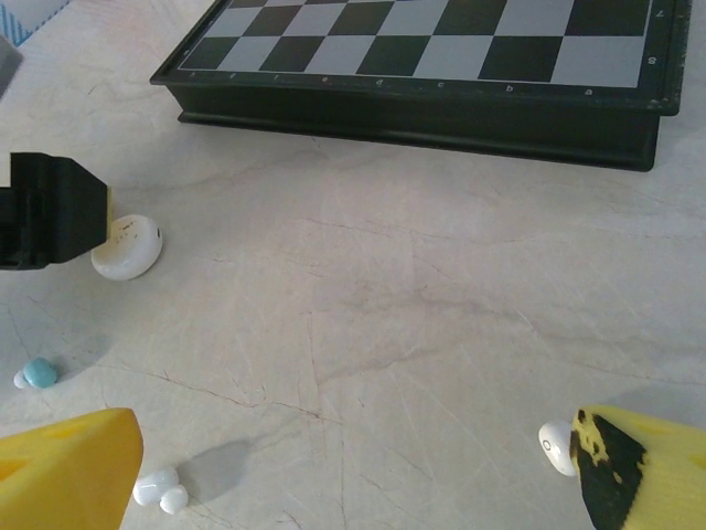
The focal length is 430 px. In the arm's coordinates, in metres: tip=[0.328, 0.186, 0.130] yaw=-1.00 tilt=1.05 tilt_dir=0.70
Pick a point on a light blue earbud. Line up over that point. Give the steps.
Light blue earbud: at (39, 374)
Where the gripper would land: (416, 490)
Error right in the image ≈ -0.223 m
Error up in the image ≈ 0.069 m
Image right, in the arm's axes = (cos(yaw), sin(yaw)) = (cos(-1.00), sin(-1.00)) = (0.540, -0.841)
Image up, in the arm's axes = (-sin(yaw), cos(yaw)) = (0.841, 0.540)
Move = error right × image right + error up × image up = -0.223 × (0.540, -0.841) + 0.069 × (0.841, 0.540) = (-0.062, 0.225) m
Target = tip + move = (0.328, 0.186) + (-0.062, 0.225) = (0.266, 0.411) m
Length of the move = √((-0.062)² + 0.225²) = 0.233 m
Lined up already (within 0.02 m)? 0.233 ≥ 0.02, so no
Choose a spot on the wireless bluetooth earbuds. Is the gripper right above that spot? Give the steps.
Wireless bluetooth earbuds: at (160, 488)
Where the gripper would land: (416, 490)
Error right in the image ≈ -0.129 m
Error up in the image ≈ 0.005 m
Image right, in the arm's axes = (cos(yaw), sin(yaw)) = (cos(-1.00), sin(-1.00)) = (0.540, -0.841)
Image up, in the arm's axes = (-sin(yaw), cos(yaw)) = (0.841, 0.540)
Move = error right × image right + error up × image up = -0.129 × (0.540, -0.841) + 0.005 × (0.841, 0.540) = (-0.065, 0.111) m
Target = tip + move = (0.328, 0.186) + (-0.065, 0.111) = (0.263, 0.297) m
Length of the move = √((-0.065)² + 0.111²) = 0.129 m
Lined up (within 0.02 m)? 0.129 ≥ 0.02, so no
